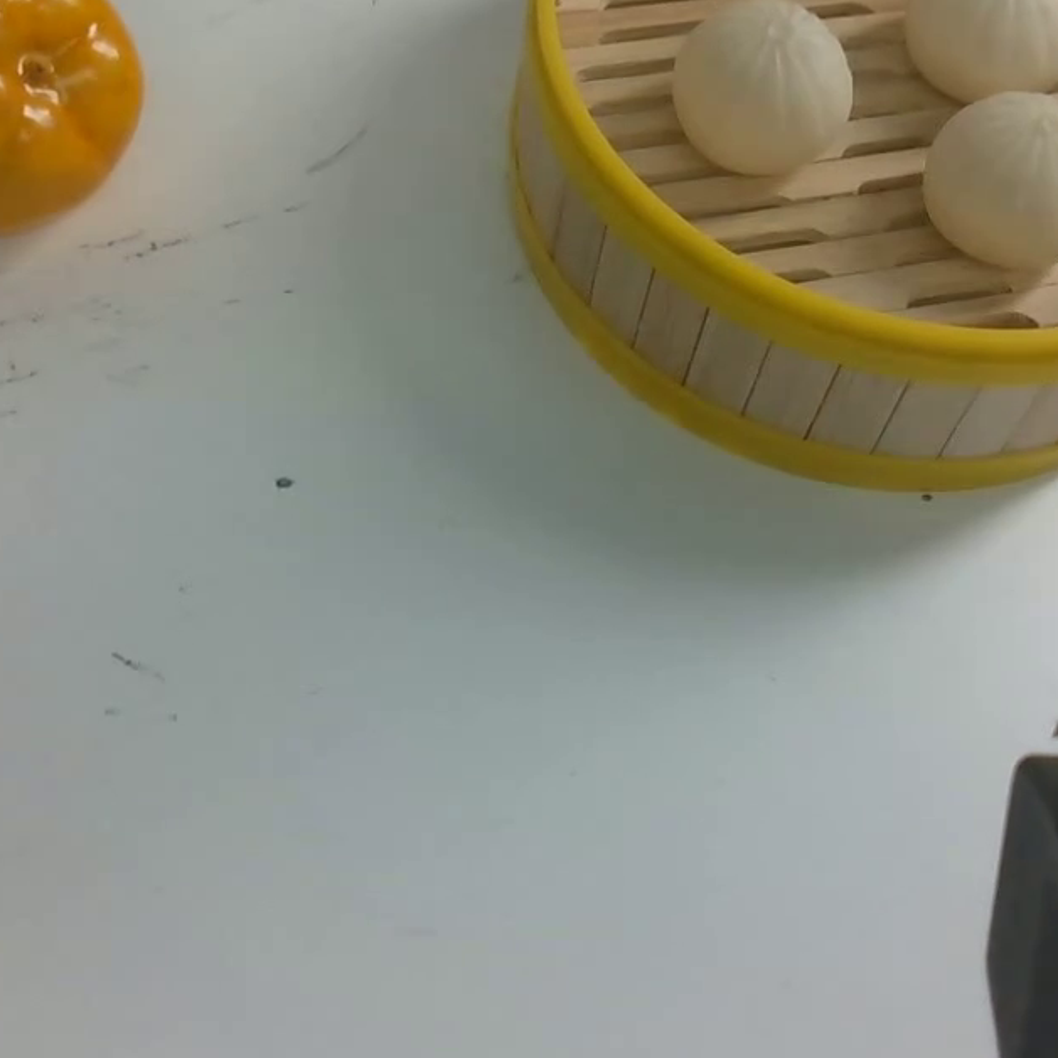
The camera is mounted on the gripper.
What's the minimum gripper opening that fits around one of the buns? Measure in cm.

About 4.8 cm

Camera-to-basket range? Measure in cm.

About 36.3 cm

